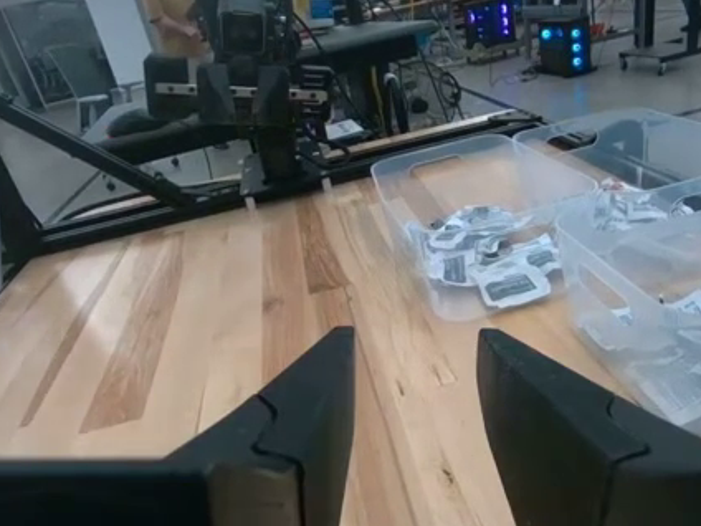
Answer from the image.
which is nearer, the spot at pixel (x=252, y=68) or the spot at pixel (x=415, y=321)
the spot at pixel (x=415, y=321)
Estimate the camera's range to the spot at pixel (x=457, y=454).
284 millimetres
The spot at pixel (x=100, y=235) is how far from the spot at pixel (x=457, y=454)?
575 millimetres
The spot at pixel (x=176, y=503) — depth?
36 millimetres
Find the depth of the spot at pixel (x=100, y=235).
695 millimetres
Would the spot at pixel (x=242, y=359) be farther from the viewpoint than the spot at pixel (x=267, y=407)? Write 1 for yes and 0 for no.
1
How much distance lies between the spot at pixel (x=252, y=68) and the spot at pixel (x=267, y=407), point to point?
522 millimetres
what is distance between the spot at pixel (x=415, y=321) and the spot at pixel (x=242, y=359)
132 millimetres
